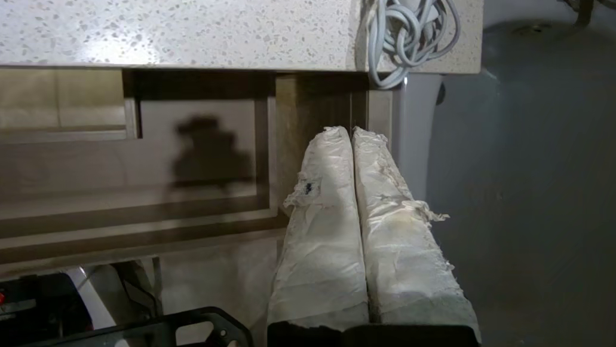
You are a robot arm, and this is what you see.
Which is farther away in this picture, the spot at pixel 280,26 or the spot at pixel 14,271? the spot at pixel 14,271
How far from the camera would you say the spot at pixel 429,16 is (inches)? approx. 12.8 in
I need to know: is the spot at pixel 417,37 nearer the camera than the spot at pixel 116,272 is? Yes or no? yes
